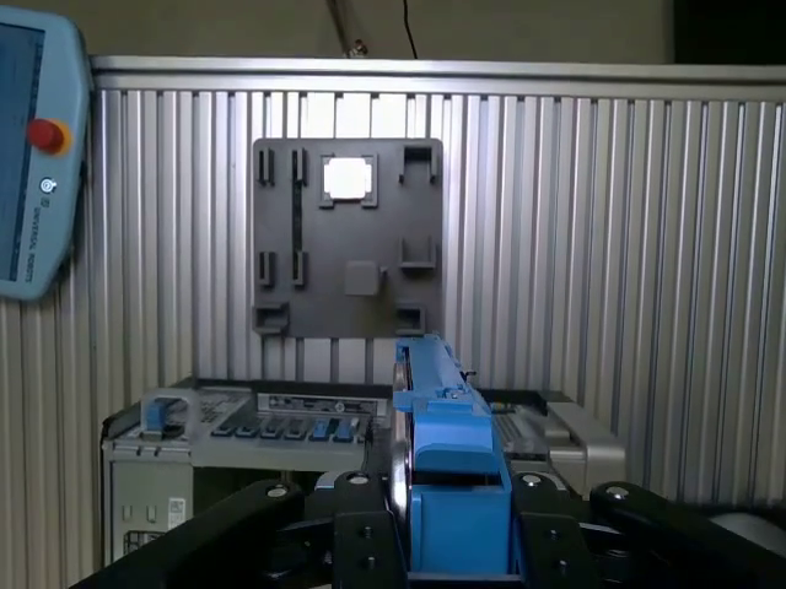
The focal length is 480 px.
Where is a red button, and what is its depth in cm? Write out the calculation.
Pixel: (44, 135)
Opposite edges: (38, 149), (52, 121)
Span in pixels = √((52 - 38)² + (149 - 121)²) = 31 px
Actual span ≈ 3.1 cm
Distance = focal length × actual span / span in pixels = 480 × 3.1 / 31 = 48.0 cm
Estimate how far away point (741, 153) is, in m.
0.526
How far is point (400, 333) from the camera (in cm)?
49.8
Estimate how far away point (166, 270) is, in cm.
54.1
